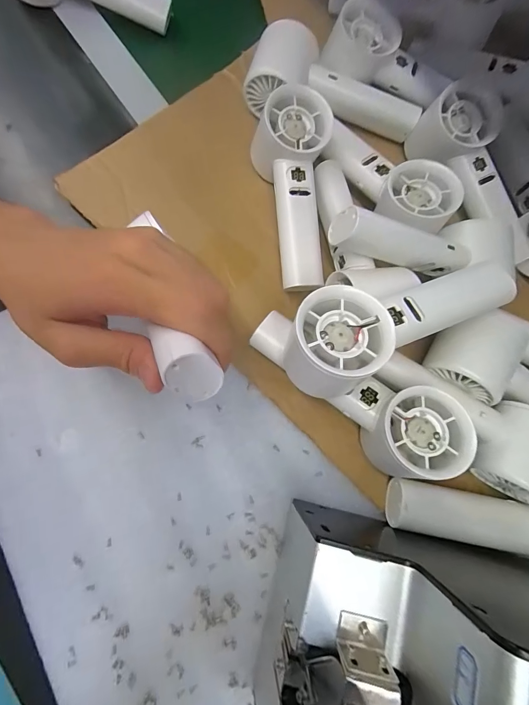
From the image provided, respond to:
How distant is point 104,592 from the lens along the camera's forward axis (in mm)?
253

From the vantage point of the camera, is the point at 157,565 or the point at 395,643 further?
the point at 157,565

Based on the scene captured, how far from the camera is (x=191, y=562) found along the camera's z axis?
0.860 feet

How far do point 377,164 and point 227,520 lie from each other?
312 millimetres

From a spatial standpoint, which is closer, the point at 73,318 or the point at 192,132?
the point at 73,318

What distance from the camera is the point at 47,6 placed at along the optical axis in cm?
32.0

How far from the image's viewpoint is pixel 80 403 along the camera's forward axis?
26.9 centimetres

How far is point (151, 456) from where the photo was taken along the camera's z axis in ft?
0.879

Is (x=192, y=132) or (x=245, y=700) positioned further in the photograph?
(x=192, y=132)

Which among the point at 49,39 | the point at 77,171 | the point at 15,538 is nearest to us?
the point at 15,538

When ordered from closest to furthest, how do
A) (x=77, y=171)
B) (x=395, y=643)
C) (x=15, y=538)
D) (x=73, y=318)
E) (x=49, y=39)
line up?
(x=73, y=318) < (x=395, y=643) < (x=15, y=538) < (x=77, y=171) < (x=49, y=39)

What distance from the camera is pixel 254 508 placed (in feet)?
0.892

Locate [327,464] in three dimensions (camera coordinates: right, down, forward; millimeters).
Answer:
(47, 85, 282)

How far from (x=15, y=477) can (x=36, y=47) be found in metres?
0.424

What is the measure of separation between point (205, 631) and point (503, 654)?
0.190m

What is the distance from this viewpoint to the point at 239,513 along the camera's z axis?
0.886ft

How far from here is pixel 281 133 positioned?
26.9 cm

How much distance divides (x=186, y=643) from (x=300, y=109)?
406mm

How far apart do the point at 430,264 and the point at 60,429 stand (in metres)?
0.306

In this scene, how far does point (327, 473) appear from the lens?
0.925ft

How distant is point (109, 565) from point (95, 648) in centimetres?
5.0

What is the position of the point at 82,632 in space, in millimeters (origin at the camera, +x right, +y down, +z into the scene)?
(-126, 190, 247)

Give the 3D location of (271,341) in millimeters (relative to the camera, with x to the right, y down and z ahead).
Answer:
(4, -9, 263)
